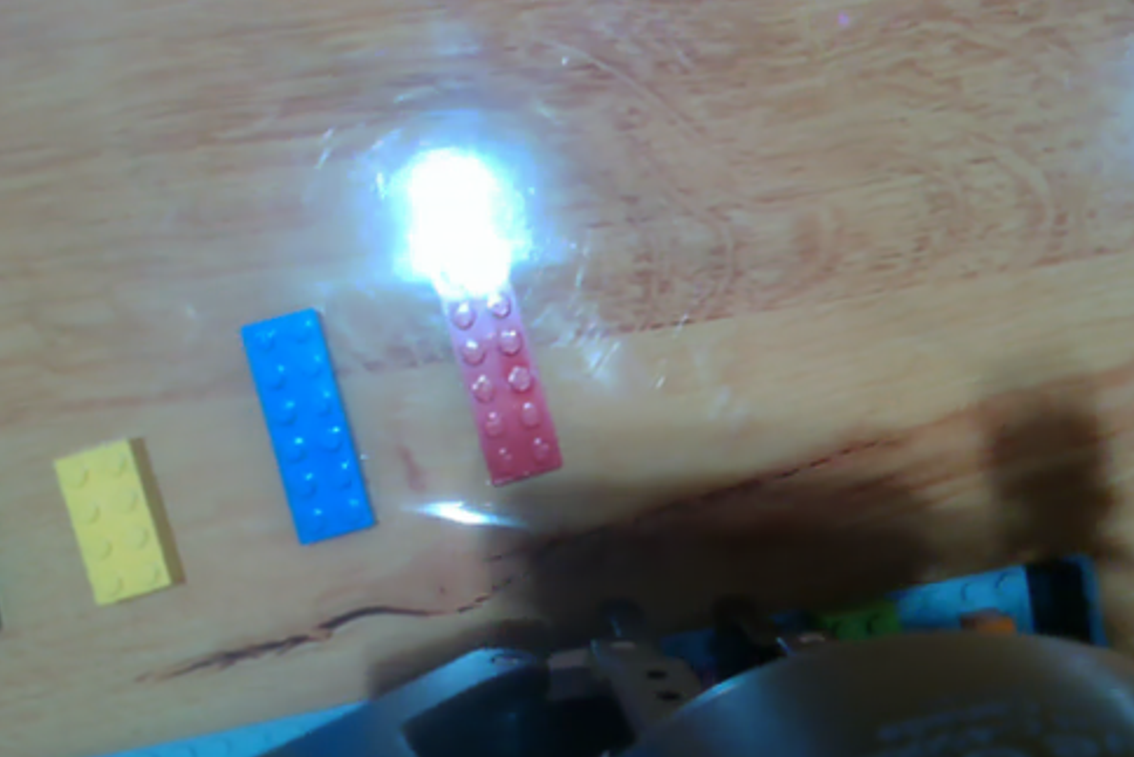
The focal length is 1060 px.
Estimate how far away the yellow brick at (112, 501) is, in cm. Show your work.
Actual span: about 3.2 cm
Edges: (97, 449), (141, 593)
Apparent span = sqrt((141 - 97)^2 + (593 - 449)^2) = 151 px
Depth = focal length * actual span / apparent span = 1060 * 3.2 / 151 = 22.5 cm
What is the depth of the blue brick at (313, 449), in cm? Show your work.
Actual span: about 4.8 cm
Edges: (277, 317), (338, 536)
Apparent span = sqrt((338 - 277)^2 + (536 - 317)^2) = 227 px
Depth = focal length * actual span / apparent span = 1060 * 4.8 / 227 = 22.4 cm
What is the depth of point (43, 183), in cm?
23.1
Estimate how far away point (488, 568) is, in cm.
23.6
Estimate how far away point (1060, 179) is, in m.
0.236
